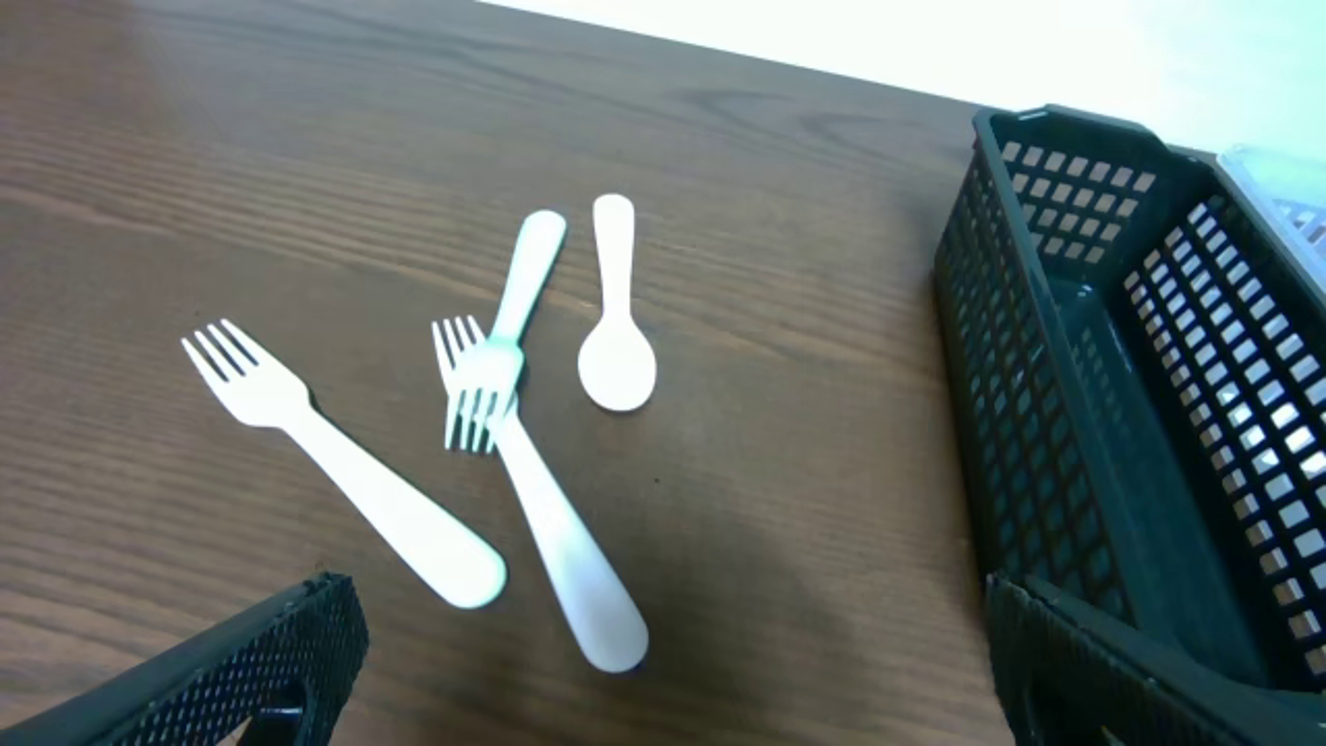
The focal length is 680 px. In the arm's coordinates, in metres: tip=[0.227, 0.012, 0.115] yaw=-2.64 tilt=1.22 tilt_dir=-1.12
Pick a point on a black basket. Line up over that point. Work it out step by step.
Black basket: at (1134, 313)
Going straight down, the gripper lands: below the picture
Error right in the picture: about 0.269 m
Error up in the picture: about 0.230 m
Picture right, in the arm's axes = (cos(yaw), sin(yaw)) = (cos(-2.64), sin(-2.64)) = (-0.877, -0.481)
Picture up, in the arm's axes = (-sin(yaw), cos(yaw)) = (0.481, -0.877)
Move = error right * picture right + error up * picture up = 0.269 * (-0.877, -0.481) + 0.230 * (0.481, -0.877) = (-0.125, -0.331) m
New position = tip + move = (0.227, 0.012) + (-0.125, -0.331) = (0.102, -0.319) m
Length of the move = sqrt((-0.125)^2 + (-0.331)^2) = 0.354 m
Lined up to begin with (within 0.02 m)? 0.354 >= 0.02, so no
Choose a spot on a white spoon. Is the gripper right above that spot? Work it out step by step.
White spoon: at (618, 365)
Going straight down, the gripper lands: below the picture
Error right in the picture: about -0.003 m
Error up in the picture: about 0.163 m
Picture right, in the arm's axes = (cos(yaw), sin(yaw)) = (cos(-2.64), sin(-2.64)) = (-0.877, -0.481)
Picture up, in the arm's axes = (-sin(yaw), cos(yaw)) = (0.481, -0.877)
Move = error right * picture right + error up * picture up = -0.003 * (-0.877, -0.481) + 0.163 * (0.481, -0.877) = (0.081, -0.142) m
New position = tip + move = (0.227, 0.012) + (0.081, -0.142) = (0.308, -0.130) m
Length of the move = sqrt(0.081^2 + (-0.142)^2) = 0.163 m
Lined up (within 0.02 m)? 0.163 >= 0.02, so no
